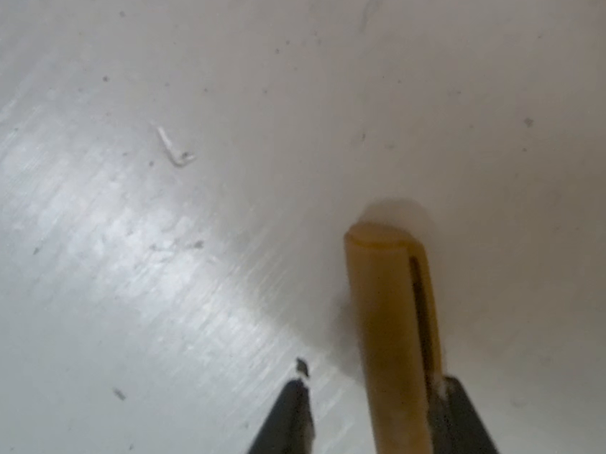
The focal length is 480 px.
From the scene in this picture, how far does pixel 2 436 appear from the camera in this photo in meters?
0.124

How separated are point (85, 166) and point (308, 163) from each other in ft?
0.139

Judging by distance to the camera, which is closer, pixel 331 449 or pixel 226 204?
pixel 226 204

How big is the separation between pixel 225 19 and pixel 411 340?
71 millimetres

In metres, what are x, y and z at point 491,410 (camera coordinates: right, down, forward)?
(0.047, 0.041, 0.122)

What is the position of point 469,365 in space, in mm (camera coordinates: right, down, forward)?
(40, 30, 117)

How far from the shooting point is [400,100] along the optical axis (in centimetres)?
9.1

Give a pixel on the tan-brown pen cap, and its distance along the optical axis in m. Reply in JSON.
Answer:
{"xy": [392, 311], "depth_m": 0.102}

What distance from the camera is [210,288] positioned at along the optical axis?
10.9 cm

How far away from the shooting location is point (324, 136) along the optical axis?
0.311 ft

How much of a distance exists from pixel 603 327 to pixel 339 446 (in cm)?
6.9

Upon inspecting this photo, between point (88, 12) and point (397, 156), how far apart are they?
62 mm

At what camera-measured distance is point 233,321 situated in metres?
0.113

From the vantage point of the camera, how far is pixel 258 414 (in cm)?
12.3

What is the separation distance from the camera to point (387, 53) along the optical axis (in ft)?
0.287

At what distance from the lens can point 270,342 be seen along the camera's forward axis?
4.53 inches
